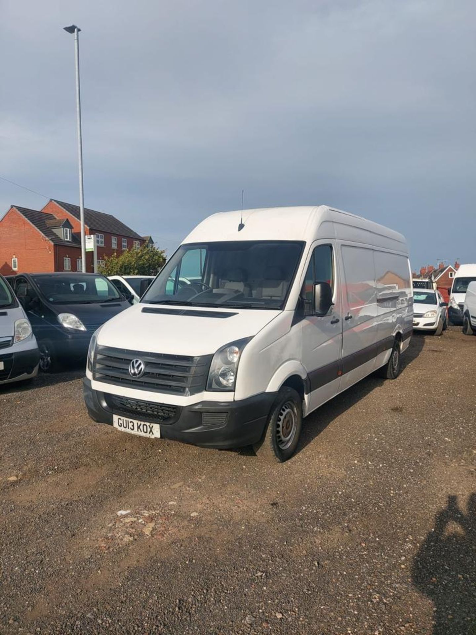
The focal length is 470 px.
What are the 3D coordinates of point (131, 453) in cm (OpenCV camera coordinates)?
(-105, 134, 463)

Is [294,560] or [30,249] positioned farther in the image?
[30,249]

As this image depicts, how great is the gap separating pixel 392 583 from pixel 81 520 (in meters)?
2.18

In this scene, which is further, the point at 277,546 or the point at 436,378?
the point at 436,378

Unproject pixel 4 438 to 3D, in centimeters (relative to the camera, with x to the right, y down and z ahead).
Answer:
(-253, 131, 509)

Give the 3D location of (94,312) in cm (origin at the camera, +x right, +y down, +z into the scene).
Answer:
(-264, -10, 861)

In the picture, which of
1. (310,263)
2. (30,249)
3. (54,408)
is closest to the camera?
(310,263)

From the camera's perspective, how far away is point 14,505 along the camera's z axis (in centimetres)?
367

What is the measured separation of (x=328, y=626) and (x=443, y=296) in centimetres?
3146

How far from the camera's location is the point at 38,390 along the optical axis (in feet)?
23.5

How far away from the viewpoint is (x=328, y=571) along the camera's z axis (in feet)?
9.59

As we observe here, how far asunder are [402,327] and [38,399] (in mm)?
6203

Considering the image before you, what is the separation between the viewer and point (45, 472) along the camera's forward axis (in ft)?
13.9

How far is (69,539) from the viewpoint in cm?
323

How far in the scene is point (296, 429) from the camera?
14.9ft

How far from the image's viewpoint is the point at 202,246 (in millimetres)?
5445

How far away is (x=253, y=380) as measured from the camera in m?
3.86

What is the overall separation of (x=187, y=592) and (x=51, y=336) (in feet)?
20.9

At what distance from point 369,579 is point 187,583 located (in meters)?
1.10

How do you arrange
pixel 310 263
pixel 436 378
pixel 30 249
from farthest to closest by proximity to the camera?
1. pixel 30 249
2. pixel 436 378
3. pixel 310 263

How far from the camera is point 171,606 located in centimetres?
261

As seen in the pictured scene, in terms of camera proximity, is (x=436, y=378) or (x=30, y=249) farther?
(x=30, y=249)

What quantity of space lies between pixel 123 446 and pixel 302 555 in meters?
2.35
